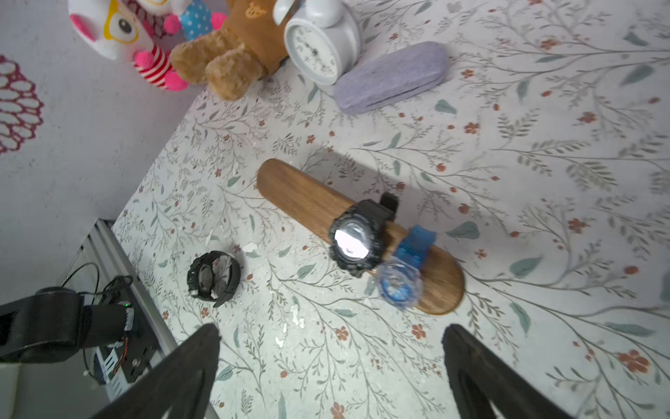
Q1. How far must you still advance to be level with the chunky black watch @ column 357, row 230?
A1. roughly 117 mm

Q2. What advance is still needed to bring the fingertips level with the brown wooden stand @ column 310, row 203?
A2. roughly 170 mm

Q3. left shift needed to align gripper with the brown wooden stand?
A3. yes

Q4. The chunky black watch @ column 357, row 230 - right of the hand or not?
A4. yes

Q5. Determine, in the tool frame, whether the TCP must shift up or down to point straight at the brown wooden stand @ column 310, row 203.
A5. down

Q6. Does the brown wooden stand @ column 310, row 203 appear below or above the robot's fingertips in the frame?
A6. above

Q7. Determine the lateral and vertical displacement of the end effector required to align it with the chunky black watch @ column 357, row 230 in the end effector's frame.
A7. right by 21 mm, down by 25 mm

